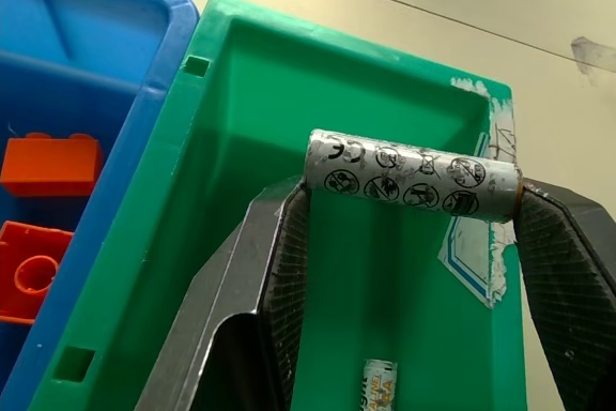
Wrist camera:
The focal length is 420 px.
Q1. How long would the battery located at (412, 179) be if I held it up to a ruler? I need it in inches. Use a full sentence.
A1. The length of the battery located at (412, 179) is about 1.9 inches.

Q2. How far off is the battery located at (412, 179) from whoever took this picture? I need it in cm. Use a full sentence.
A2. The battery located at (412, 179) sits 9.5 centimeters from the camera.

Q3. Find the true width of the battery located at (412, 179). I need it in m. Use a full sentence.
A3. To fit around the battery located at (412, 179), the fingers should spread 0.013 meters.

